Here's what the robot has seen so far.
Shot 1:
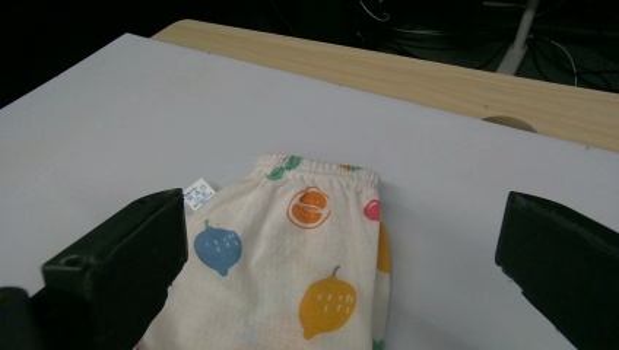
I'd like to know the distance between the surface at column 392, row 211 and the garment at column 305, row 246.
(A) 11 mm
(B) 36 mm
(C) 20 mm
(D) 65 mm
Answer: (D)
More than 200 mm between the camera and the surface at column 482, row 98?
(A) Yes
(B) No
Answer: (A)
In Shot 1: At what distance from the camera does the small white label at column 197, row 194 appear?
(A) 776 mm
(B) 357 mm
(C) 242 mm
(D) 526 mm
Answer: (C)
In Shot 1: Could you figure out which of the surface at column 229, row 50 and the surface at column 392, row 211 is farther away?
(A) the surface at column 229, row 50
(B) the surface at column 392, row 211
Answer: (A)
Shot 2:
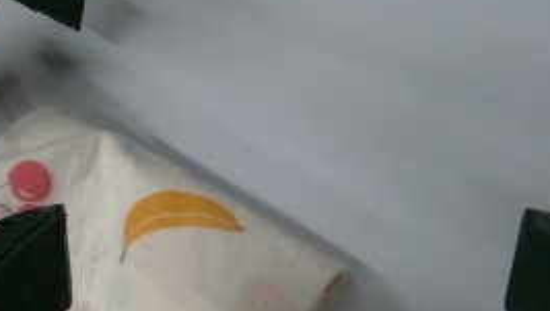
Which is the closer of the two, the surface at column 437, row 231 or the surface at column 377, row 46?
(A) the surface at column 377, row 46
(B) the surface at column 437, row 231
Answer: (B)
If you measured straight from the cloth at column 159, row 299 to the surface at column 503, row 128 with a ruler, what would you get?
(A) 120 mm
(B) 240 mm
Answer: (A)
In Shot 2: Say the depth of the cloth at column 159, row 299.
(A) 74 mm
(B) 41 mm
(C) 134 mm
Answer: (C)
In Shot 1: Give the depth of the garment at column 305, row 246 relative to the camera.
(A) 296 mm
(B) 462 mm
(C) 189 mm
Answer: (C)
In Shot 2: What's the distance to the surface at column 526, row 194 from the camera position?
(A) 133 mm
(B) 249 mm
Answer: (A)
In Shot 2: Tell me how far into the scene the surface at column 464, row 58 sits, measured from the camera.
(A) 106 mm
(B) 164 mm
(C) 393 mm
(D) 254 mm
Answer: (B)
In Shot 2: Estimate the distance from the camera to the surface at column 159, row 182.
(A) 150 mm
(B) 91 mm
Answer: (A)
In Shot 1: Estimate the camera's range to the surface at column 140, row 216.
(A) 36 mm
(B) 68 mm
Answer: (B)
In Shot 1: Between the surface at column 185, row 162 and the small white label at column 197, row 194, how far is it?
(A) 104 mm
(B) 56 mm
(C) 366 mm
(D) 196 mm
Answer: (B)
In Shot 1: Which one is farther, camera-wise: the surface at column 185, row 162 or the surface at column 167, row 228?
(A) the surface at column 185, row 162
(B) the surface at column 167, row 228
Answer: (A)
